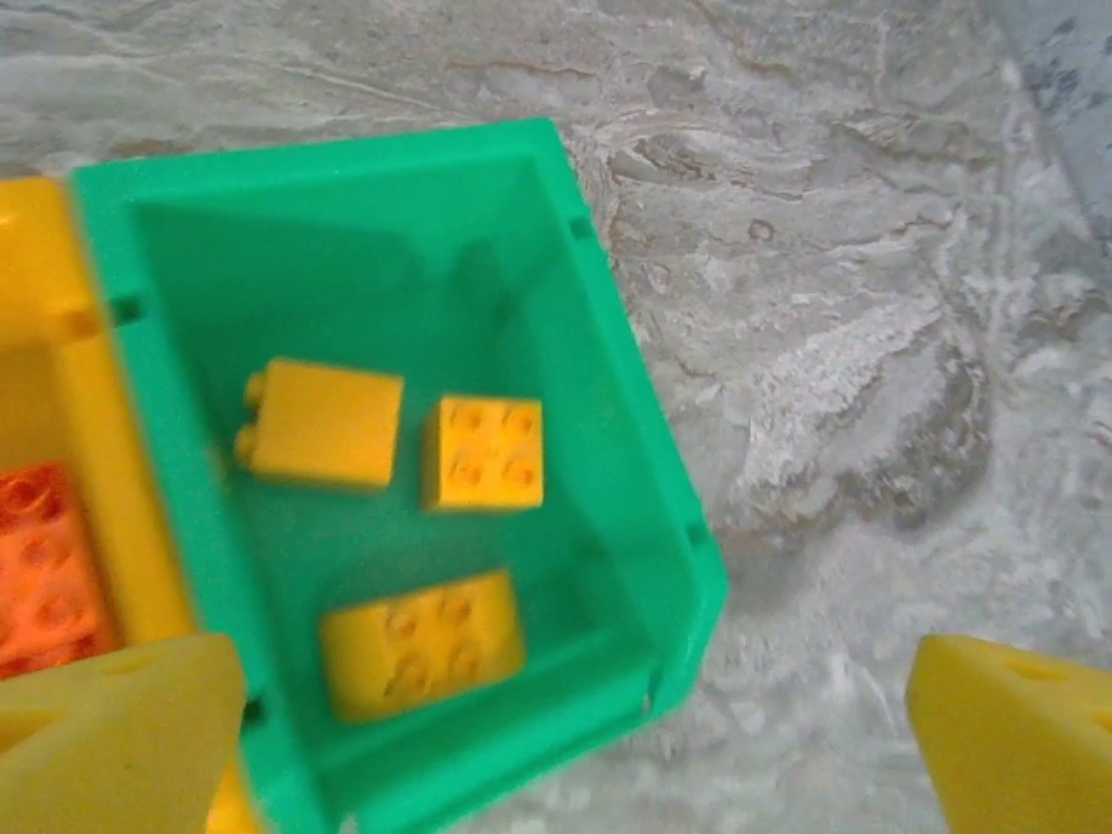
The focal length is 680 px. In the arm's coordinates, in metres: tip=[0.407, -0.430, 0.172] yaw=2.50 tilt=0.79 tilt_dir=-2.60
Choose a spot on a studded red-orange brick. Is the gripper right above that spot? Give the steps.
Studded red-orange brick: at (44, 582)
Where the gripper would land: (428, 639)
Error right in the picture ≈ -0.100 m
Error up in the picture ≈ 0.015 m
Picture right, in the arm's axes = (cos(yaw), sin(yaw)) = (cos(2.50), sin(2.50)) = (-0.801, 0.598)
Picture up, in the arm's axes = (-sin(yaw), cos(yaw)) = (-0.598, -0.801)
Move = error right · picture right + error up · picture up = -0.100 · (-0.801, 0.598) + 0.015 · (-0.598, -0.801) = (0.071, -0.072) m
New position = tip + move = (0.407, -0.430) + (0.071, -0.072) = (0.478, -0.502) m
Distance to move = √(0.071² + (-0.072)²) = 0.101 m
Lined up (within 0.02 m)? 0.101 ≥ 0.02, so no
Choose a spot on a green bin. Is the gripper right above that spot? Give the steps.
Green bin: at (617, 417)
Where the gripper would land: (428, 639)
Error right in the picture ≈ 0.042 m
Error up in the picture ≈ 0.060 m
Picture right, in the arm's axes = (cos(yaw), sin(yaw)) = (cos(2.50), sin(2.50)) = (-0.801, 0.598)
Picture up, in the arm's axes = (-sin(yaw), cos(yaw)) = (-0.598, -0.801)
Move = error right · picture right + error up · picture up = 0.042 · (-0.801, 0.598) + 0.060 · (-0.598, -0.801) = (-0.070, -0.023) m
New position = tip + move = (0.407, -0.430) + (-0.070, -0.023) = (0.337, -0.453) m
Distance to move = √((-0.070)² + (-0.023)²) = 0.074 m
Lined up (within 0.02 m)? 0.074 ≥ 0.02, so no
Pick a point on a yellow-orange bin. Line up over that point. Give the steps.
Yellow-orange bin: at (35, 261)
Where the gripper would land: (428, 639)
Error right in the picture ≈ -0.096 m
Error up in the picture ≈ 0.079 m
Picture right, in the arm's axes = (cos(yaw), sin(yaw)) = (cos(2.50), sin(2.50)) = (-0.801, 0.598)
Picture up, in the arm's axes = (-sin(yaw), cos(yaw)) = (-0.598, -0.801)
Move = error right · picture right + error up · picture up = -0.096 · (-0.801, 0.598) + 0.079 · (-0.598, -0.801) = (0.030, -0.121) m
New position = tip + move = (0.407, -0.430) + (0.030, -0.121) = (0.437, -0.551) m
Distance to move = √(0.030² + (-0.121)²) = 0.125 m
Lined up already (within 0.02 m)? 0.125 ≥ 0.02, so no
